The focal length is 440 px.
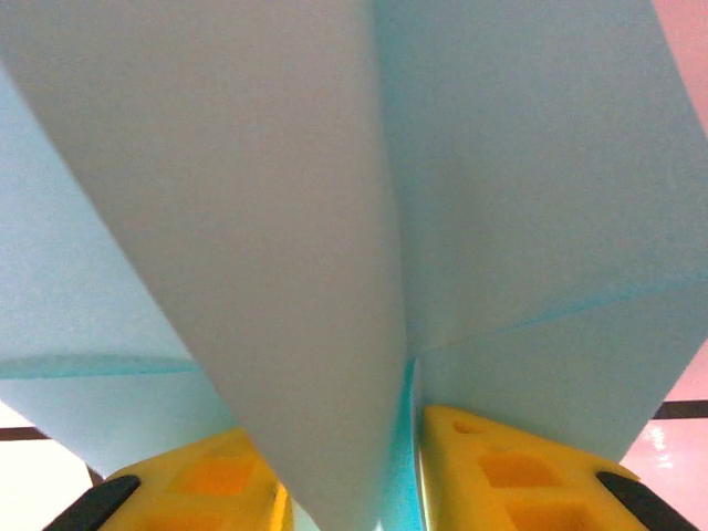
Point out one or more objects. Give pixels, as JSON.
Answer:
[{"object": "paper plane", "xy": [277, 221]}]

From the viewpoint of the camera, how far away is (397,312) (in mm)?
96

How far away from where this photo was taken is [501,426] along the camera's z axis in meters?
0.08

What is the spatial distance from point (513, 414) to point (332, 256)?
0.05 metres

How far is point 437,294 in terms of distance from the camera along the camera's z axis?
0.310 feet

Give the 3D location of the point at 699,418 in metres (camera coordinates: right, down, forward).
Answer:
(0.068, 0.029, 0.085)

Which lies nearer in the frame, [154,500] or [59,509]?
[154,500]

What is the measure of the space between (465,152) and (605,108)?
0.03m

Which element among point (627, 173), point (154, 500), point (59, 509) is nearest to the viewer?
point (154, 500)

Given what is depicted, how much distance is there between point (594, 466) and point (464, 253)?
44mm

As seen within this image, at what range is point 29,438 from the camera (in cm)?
11.6

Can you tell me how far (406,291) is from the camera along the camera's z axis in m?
0.10

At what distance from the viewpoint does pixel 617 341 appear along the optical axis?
9.1cm

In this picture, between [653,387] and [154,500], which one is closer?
[154,500]

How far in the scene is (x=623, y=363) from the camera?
3.57 inches

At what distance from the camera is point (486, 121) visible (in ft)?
0.28

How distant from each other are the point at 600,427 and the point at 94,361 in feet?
0.37

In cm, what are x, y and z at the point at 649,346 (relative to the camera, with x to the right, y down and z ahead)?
(6.1, 1.6, 9.0)
